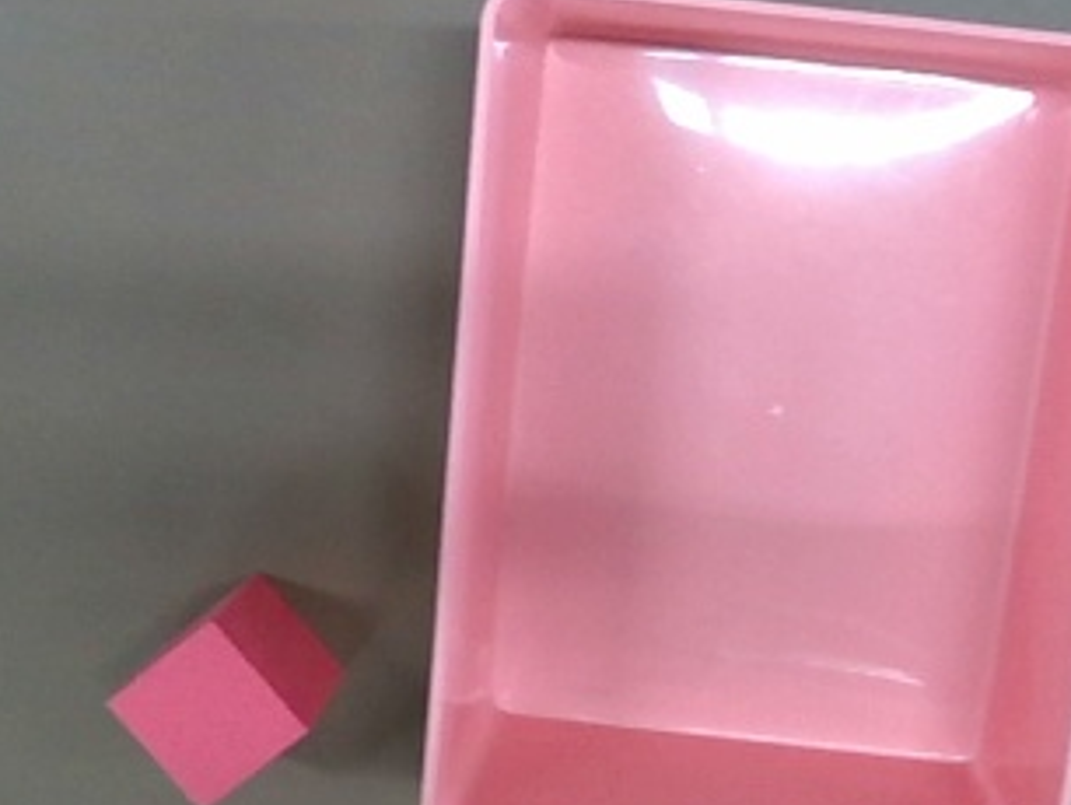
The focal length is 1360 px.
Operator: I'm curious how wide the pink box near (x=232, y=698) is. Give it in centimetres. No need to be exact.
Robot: Around 8 cm, I'd say.
